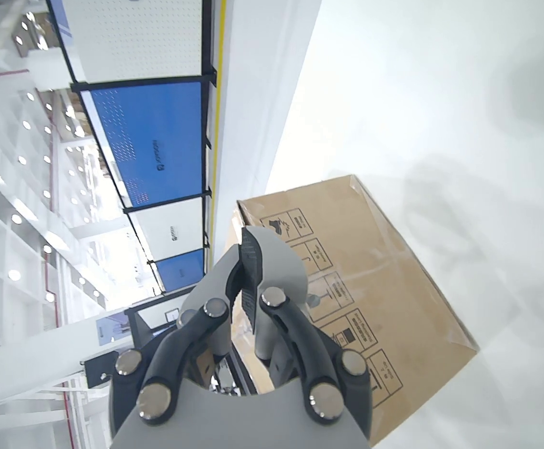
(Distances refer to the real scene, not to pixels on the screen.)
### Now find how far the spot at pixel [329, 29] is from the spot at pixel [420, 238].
About 267 millimetres

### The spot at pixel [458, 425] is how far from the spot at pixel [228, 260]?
About 374 millimetres

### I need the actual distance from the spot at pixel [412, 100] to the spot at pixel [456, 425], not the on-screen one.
About 378 millimetres

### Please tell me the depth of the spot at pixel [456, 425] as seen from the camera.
About 272 millimetres

